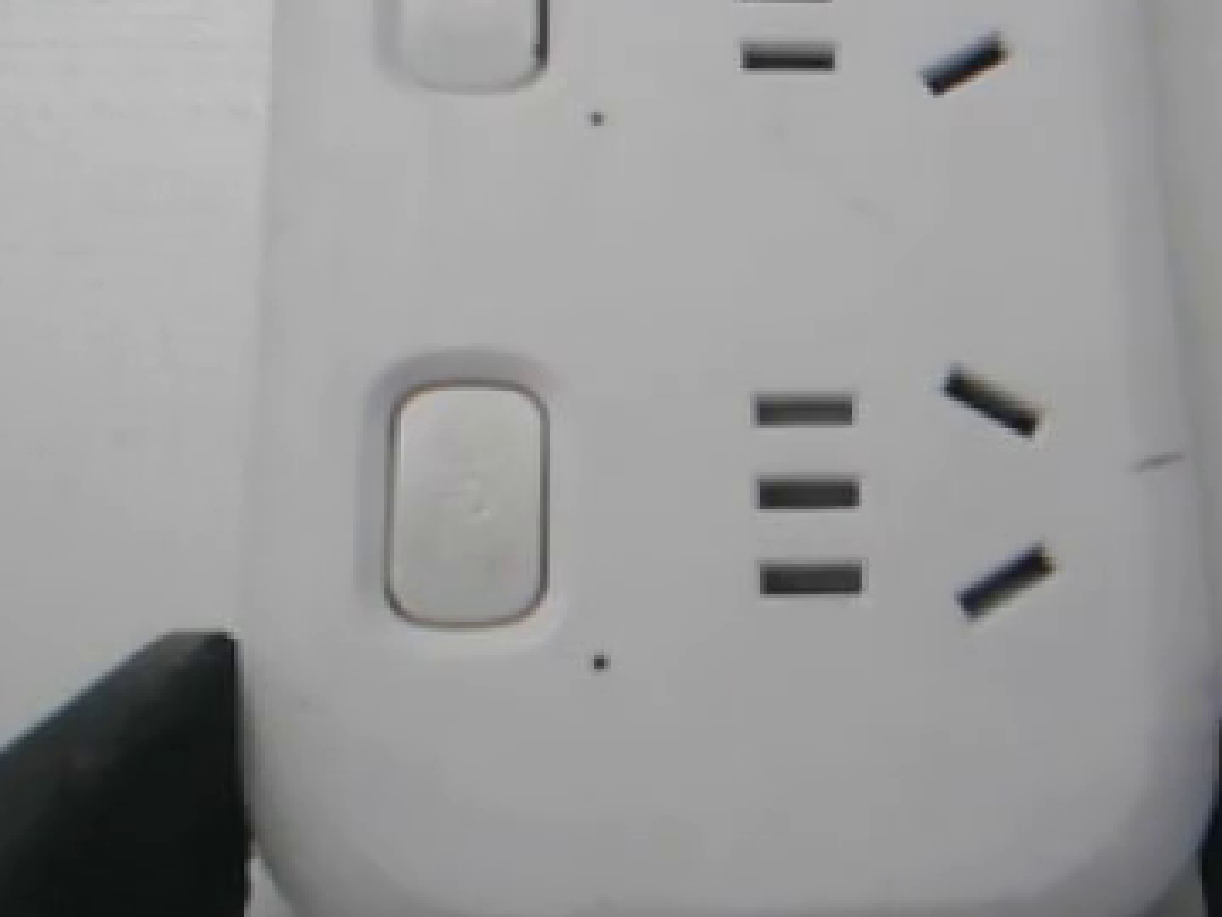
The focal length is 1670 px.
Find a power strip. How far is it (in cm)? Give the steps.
Position in the image: (728, 606)
Edges: (269, 303), (1165, 303)
Span in the image = 1165 - 269 = 896 px
Physical span ≈ 7.0 cm
Distance from the camera = focal length * physical span / span in the image = 1670 * 7.0 / 896 = 13.0 cm
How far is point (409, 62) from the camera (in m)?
0.134
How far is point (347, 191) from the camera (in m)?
0.130
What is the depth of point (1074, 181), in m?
0.135
